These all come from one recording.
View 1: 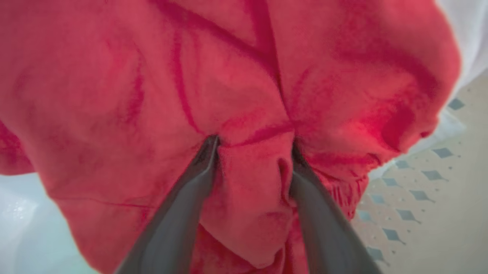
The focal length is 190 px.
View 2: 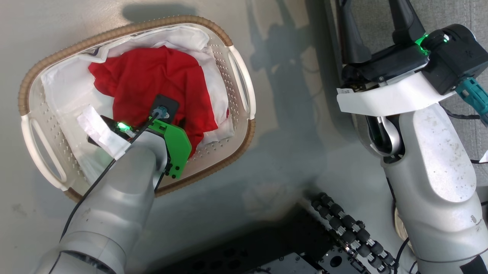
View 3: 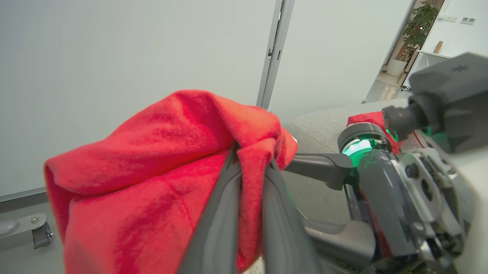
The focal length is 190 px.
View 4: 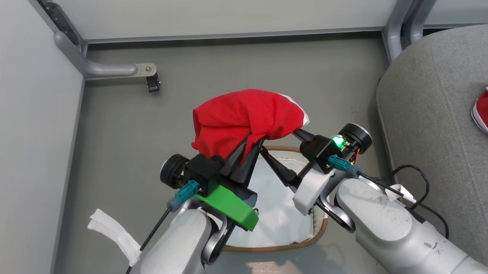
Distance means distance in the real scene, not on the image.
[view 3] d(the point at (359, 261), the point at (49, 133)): 67.0cm
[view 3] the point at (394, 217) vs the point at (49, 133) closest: The point at (394, 217)
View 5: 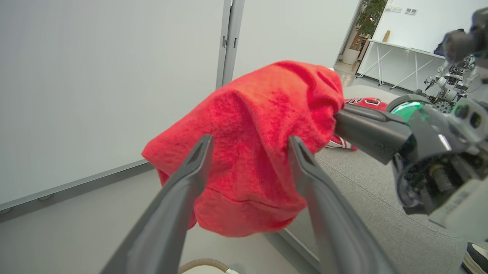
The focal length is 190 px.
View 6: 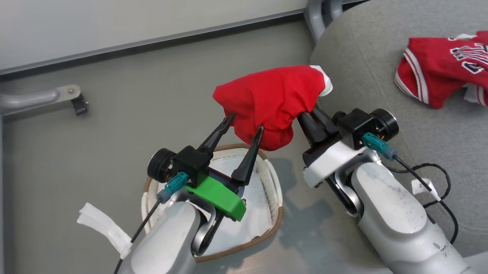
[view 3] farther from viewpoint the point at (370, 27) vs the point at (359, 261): The point at (370, 27)
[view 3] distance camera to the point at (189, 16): 50.4cm
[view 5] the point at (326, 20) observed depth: 99.5cm
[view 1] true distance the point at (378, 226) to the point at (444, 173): 4.5cm
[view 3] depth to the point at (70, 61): 41.1cm
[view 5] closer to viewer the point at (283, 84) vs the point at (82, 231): The point at (283, 84)
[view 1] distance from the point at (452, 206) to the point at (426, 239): 2.1cm
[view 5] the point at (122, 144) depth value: 57.0cm
